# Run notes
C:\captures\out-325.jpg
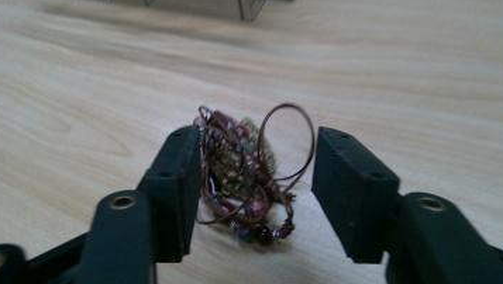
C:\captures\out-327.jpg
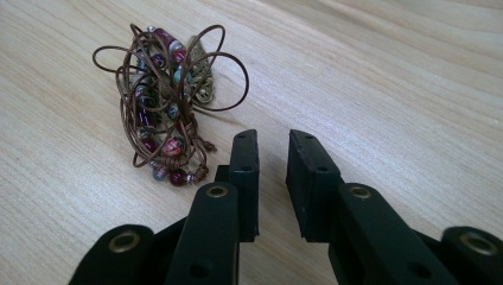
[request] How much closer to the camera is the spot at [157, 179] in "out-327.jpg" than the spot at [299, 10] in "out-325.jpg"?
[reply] 12.9 cm
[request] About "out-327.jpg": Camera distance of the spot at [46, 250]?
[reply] 11.0 cm
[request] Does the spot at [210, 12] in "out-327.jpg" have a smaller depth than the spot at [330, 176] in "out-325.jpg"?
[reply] No
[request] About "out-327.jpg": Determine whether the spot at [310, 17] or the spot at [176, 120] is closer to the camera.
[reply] The spot at [176, 120]
